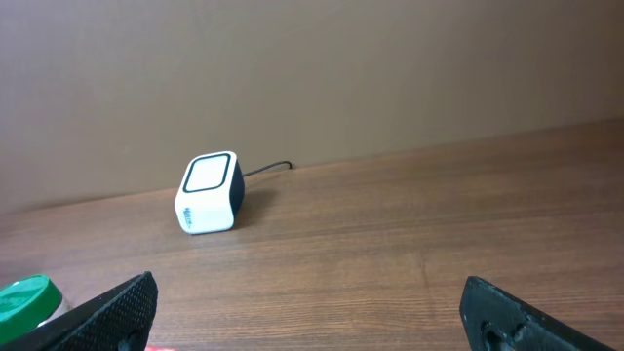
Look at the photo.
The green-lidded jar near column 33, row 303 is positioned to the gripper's left.
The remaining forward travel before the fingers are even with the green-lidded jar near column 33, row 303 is 14.0 centimetres.
